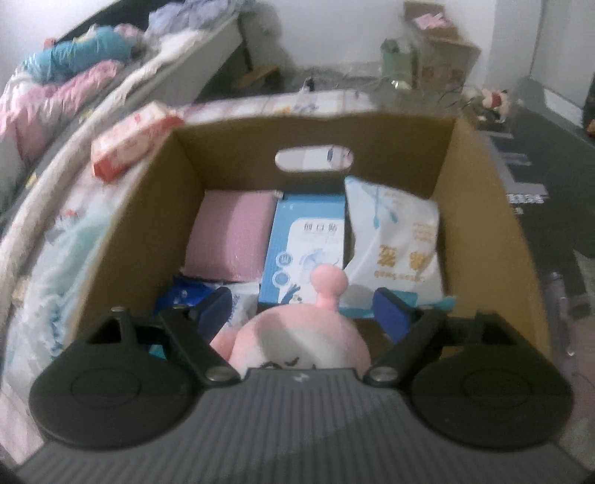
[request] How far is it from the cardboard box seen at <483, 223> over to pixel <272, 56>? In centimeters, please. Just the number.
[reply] 192.9
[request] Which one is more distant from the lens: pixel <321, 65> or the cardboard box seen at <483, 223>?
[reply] pixel <321, 65>
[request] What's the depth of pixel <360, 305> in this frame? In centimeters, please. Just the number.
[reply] 21.3
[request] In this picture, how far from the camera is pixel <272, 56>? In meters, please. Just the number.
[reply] 1.657
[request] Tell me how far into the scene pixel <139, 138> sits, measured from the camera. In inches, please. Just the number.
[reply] 16.5
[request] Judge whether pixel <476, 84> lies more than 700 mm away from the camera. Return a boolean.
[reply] True
